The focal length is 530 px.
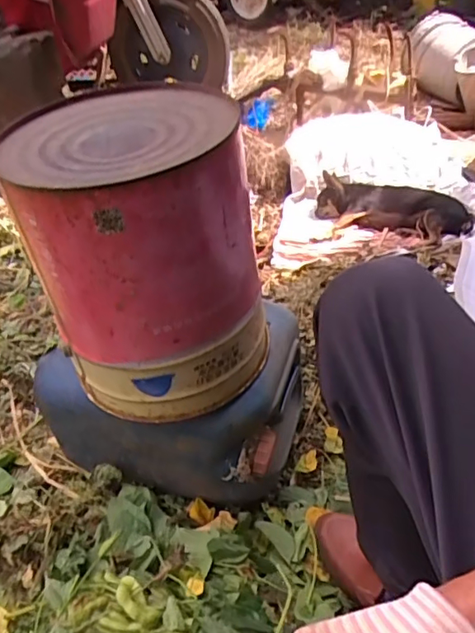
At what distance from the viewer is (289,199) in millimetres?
1707

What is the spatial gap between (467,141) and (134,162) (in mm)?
1720

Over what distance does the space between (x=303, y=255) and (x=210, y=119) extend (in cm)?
90.1

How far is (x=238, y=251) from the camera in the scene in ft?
2.034

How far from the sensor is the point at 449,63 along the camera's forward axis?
216.8 centimetres

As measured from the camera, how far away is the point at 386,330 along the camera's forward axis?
410 mm

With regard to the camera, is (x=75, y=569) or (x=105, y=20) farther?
(x=105, y=20)

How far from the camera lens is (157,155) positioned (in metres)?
0.556

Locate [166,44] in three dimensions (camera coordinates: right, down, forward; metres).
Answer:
(-0.338, -1.292, 2.576)

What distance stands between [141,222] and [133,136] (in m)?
0.151

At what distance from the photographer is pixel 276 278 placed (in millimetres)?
1438

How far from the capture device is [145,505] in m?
0.823

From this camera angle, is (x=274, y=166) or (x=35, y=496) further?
(x=274, y=166)

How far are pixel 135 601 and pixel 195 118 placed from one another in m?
0.575

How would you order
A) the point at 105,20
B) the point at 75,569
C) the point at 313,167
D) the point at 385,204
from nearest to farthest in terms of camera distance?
the point at 75,569 → the point at 385,204 → the point at 313,167 → the point at 105,20

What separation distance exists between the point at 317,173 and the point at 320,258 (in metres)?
0.373

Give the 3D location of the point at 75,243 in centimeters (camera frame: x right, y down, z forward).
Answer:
(-16.2, -7.3, 53.5)

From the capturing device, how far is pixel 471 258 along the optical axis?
1.215 meters

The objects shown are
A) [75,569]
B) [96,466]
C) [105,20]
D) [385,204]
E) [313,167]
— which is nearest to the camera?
[75,569]

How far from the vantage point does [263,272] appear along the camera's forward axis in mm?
1455

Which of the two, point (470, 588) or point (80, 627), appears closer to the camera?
point (470, 588)

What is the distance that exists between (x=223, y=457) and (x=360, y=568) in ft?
0.790

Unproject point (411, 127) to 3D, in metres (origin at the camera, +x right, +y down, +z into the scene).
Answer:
(0.597, -0.647, 1.846)
